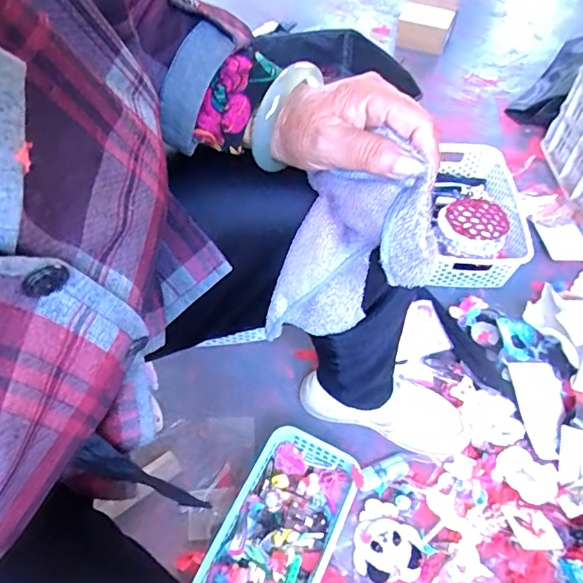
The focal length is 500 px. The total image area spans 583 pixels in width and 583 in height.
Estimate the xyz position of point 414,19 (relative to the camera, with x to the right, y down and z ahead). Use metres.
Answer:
(0.329, -0.727, 1.328)

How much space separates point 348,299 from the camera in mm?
397

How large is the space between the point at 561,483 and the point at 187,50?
2.286 feet

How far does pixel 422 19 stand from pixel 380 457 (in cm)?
112.2

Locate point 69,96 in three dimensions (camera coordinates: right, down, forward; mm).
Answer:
(-91, -80, 202)

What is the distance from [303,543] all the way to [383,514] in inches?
4.49

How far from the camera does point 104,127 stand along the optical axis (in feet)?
0.728

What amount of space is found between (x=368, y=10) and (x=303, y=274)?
1.425m

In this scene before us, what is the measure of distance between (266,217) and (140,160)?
0.481 feet

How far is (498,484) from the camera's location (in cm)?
67.1

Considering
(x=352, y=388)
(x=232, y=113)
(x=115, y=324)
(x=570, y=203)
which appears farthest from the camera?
(x=570, y=203)

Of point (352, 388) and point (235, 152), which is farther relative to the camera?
point (352, 388)

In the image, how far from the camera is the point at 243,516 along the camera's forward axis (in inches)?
24.77

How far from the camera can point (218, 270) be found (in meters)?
0.387

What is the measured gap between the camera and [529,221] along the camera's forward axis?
0.927 meters

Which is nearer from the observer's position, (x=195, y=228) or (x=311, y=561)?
(x=195, y=228)

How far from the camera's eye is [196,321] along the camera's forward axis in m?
0.442

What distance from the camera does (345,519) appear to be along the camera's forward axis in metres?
0.647

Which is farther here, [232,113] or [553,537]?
[553,537]

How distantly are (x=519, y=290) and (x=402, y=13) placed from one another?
0.933 meters

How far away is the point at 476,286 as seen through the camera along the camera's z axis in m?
0.870

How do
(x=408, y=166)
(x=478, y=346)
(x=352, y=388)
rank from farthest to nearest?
(x=478, y=346) → (x=352, y=388) → (x=408, y=166)

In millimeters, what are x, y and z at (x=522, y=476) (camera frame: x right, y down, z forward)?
(316, 252, 696)
